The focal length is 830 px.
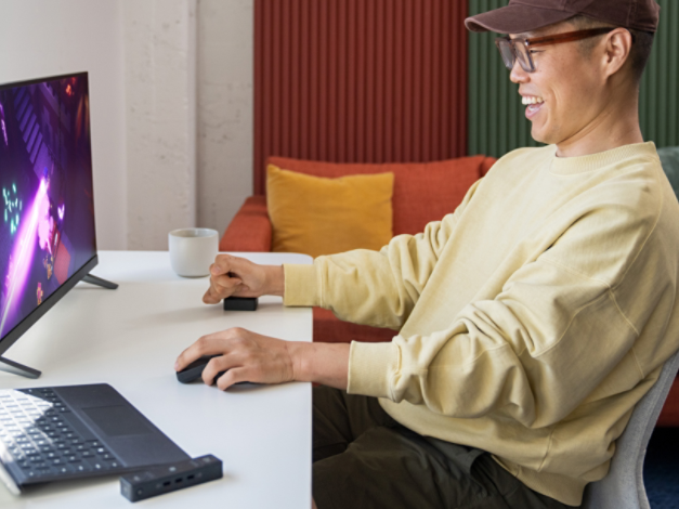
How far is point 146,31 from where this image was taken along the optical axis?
316 cm

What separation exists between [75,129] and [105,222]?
133 centimetres

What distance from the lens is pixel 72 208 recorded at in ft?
4.92

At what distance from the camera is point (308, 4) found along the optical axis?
3.49 m

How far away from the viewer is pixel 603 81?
1286mm

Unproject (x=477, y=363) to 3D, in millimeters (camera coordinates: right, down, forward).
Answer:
(179, 141, 1079)

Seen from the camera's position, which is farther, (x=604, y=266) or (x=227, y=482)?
(x=604, y=266)

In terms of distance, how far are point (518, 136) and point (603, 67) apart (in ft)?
7.68

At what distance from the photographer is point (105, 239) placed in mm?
2795

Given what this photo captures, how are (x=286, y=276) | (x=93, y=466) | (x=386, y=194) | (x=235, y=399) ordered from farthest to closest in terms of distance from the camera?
1. (x=386, y=194)
2. (x=286, y=276)
3. (x=235, y=399)
4. (x=93, y=466)

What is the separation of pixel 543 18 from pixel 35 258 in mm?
844

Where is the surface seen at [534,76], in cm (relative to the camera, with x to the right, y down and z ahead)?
(31, -28, 132)

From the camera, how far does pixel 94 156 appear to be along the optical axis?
8.88 feet

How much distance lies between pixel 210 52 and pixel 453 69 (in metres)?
1.04

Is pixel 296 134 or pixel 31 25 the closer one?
pixel 31 25

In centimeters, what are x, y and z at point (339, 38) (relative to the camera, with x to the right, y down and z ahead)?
(0, -91, 352)

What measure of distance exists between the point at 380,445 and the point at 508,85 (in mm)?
2537

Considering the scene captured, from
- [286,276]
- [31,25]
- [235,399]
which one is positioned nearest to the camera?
[235,399]

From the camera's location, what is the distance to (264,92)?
11.6 ft

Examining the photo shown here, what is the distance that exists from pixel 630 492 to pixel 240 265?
0.74 m

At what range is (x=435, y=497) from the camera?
1213 millimetres

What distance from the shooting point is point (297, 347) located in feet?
3.80

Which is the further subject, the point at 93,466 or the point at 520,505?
the point at 520,505
